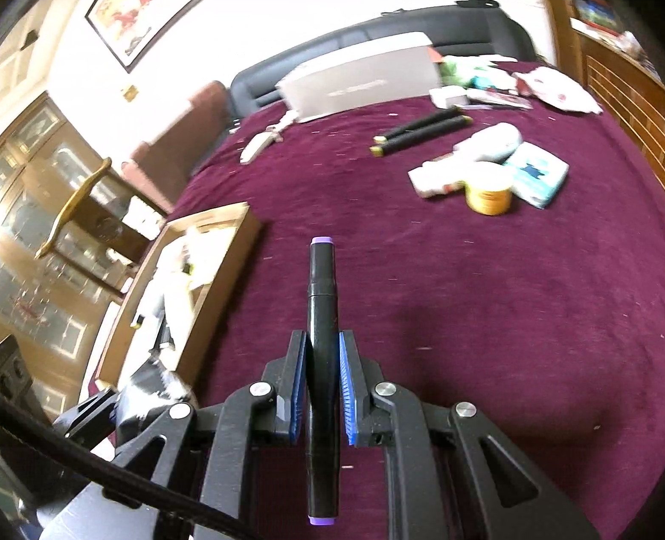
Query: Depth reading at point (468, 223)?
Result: I'd say 212 mm.
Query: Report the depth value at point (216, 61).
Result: Close to 1290 mm.
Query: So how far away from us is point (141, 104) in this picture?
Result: Maybe 1562 mm.
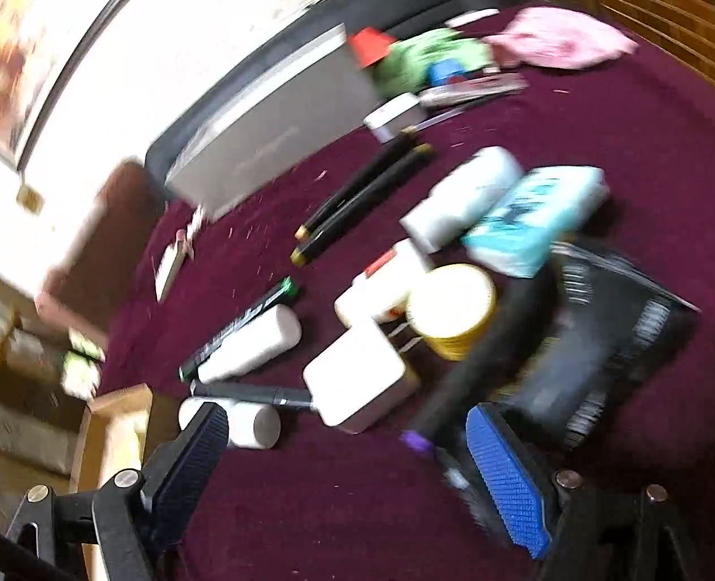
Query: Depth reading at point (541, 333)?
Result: I'd say 151 mm.
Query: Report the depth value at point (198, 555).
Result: Close to 188 mm.
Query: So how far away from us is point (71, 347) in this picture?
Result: Maybe 2000 mm.
